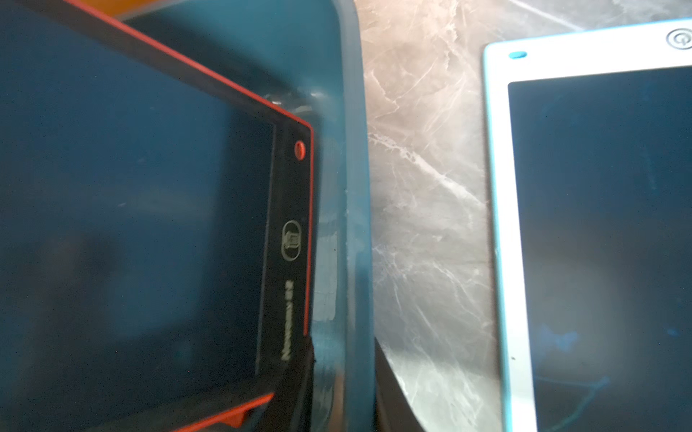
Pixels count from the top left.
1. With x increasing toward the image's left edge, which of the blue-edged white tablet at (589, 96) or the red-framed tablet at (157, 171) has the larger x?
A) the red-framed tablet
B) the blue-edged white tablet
A) the red-framed tablet
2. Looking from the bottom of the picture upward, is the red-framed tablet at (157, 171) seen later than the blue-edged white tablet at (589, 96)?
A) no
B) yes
A) no
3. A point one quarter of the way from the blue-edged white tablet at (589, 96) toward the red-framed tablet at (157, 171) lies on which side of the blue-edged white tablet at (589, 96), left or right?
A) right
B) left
B) left
